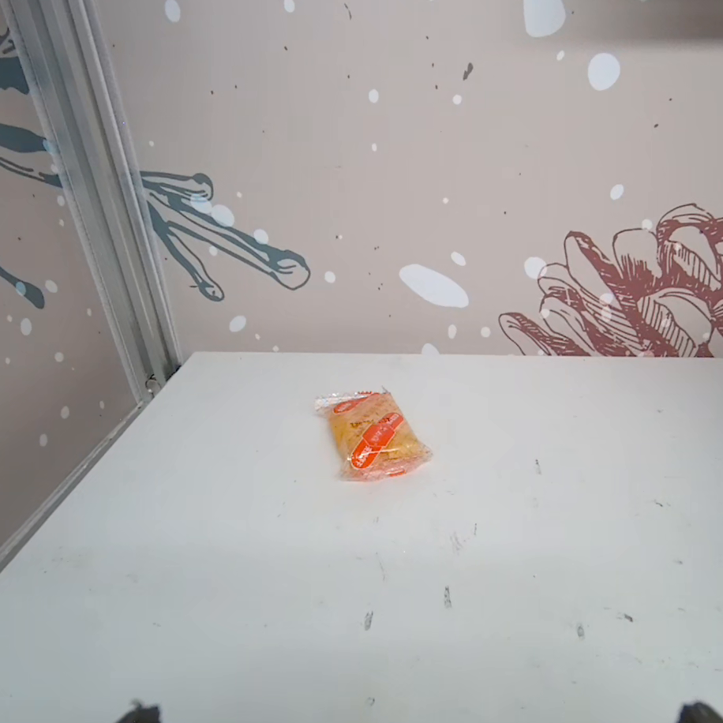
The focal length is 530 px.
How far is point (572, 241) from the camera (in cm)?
45.7
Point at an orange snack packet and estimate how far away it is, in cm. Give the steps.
Position in the image: (372, 440)
Opposite edges: (337, 445), (404, 418)
Size in the image = √((404 − 337)² + (445 − 418)²) = 72 px
Actual size ≈ 4.8 cm
Distance = focal length × actual size ÷ size in the image = 530 × 4.8 ÷ 72 = 35.3 cm
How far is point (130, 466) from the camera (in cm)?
35.7
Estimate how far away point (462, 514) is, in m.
0.310
